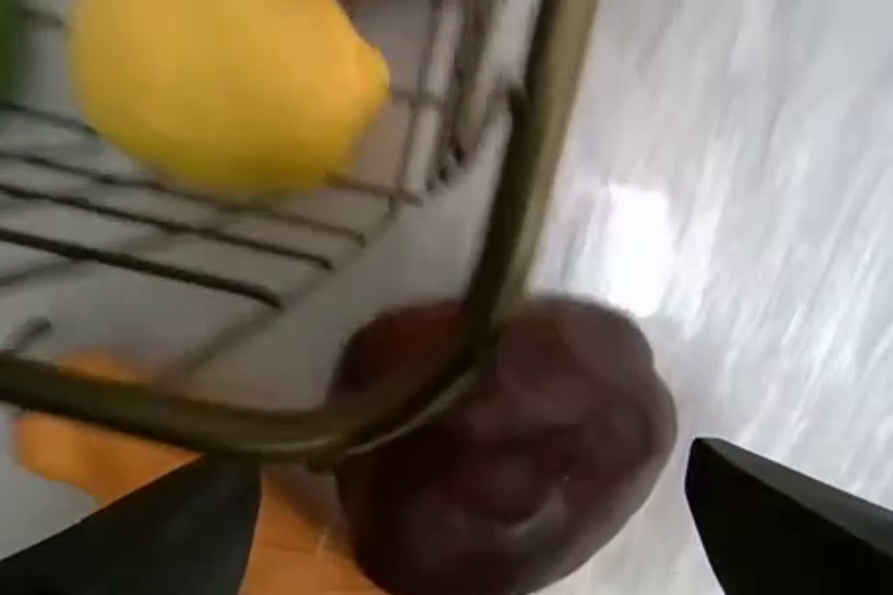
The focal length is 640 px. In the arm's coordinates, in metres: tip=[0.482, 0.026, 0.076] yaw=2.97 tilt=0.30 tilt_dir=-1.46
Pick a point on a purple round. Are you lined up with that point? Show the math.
Purple round: pixel (507, 447)
Where the gripper would land: (475, 457)
Offset right in the image ~ 0.006 m
Offset up in the image ~ 0.002 m
Image right, in the arm's axes = (cos(yaw), sin(yaw)) = (cos(2.97), sin(2.97)) = (-0.985, 0.171)
Image up, in the arm's axes = (-sin(yaw), cos(yaw)) = (-0.171, -0.985)
Move = offset right * image right + offset up * image up = 0.006 * (-0.985, 0.171) + 0.002 * (-0.171, -0.985) = (-0.006, -0.001) m
Goal = tip + move = (0.482, 0.026) + (-0.006, -0.001) = (0.476, 0.025) m
Length of the move = sqrt((-0.006)**2 + (-0.001)**2) = 0.006 m
Lined up (within 0.02 m)? 0.006 < 0.02, so yes
